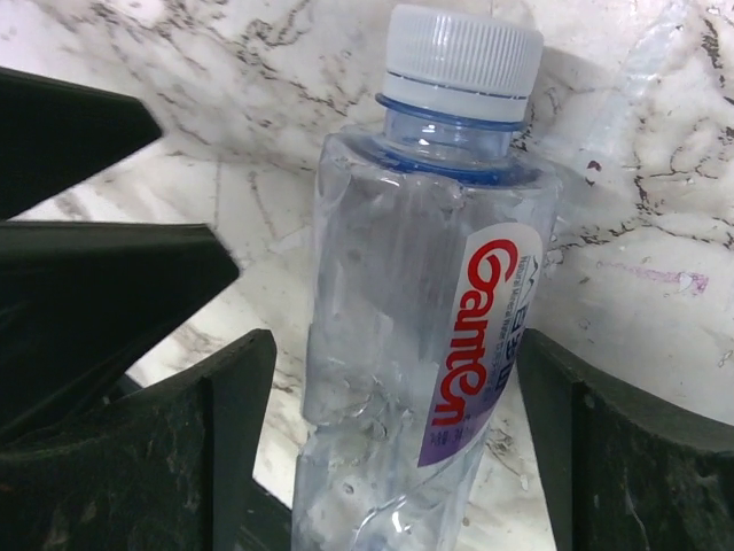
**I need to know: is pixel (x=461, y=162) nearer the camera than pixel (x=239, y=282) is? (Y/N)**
Y.

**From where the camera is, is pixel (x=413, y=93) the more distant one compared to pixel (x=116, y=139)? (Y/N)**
N.

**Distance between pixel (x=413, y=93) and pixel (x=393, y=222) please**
Roughly 2.7 centimetres.

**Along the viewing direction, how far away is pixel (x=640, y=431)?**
Roughly 7.0 centimetres.

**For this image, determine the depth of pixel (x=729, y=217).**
Roughly 10.8 centimetres.

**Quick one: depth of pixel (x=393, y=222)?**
Roughly 9.9 centimetres.

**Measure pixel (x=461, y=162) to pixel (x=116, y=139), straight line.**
Roughly 10.3 centimetres.

